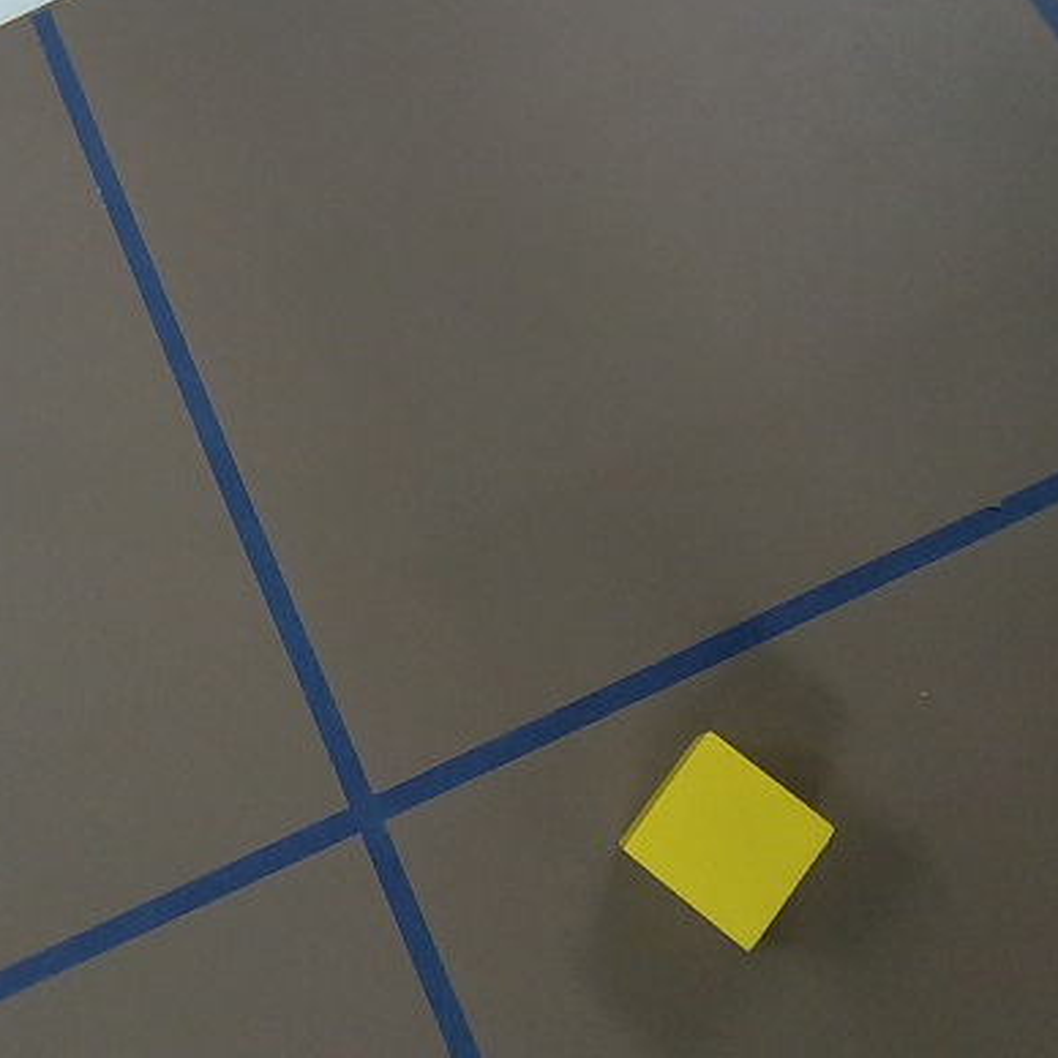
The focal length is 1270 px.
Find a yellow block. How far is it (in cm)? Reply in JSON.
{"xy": [729, 841], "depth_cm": 42.2}
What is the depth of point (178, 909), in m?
0.483
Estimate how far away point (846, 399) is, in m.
0.506
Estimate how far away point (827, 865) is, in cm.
46.0
